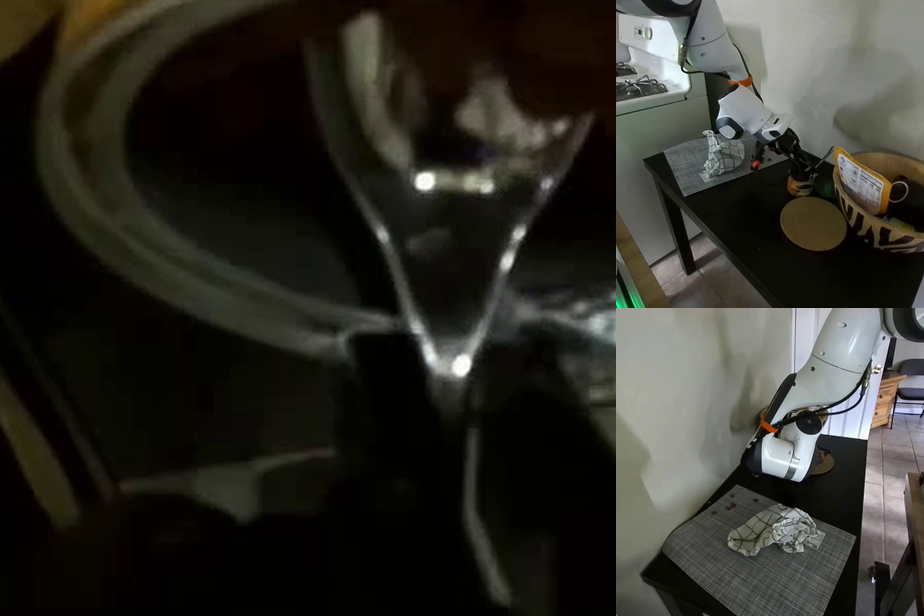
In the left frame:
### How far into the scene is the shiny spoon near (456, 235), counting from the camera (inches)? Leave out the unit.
5.9

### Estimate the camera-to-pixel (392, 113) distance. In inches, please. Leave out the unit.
5.8

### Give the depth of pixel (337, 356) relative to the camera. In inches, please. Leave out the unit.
6.5

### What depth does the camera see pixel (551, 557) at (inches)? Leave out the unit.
5.6

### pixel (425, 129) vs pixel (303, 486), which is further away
pixel (303, 486)

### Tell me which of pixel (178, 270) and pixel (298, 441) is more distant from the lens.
pixel (298, 441)

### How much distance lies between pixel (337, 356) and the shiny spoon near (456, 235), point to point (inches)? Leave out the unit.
0.8

